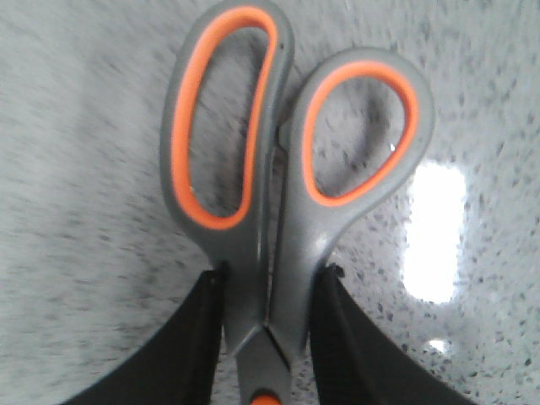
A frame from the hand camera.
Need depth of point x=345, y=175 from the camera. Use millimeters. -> 151
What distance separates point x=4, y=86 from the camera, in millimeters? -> 168
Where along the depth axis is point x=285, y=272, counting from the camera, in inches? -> 4.5
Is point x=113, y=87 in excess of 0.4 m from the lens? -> no
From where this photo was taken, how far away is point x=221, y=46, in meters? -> 0.158
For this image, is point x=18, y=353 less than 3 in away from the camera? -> no
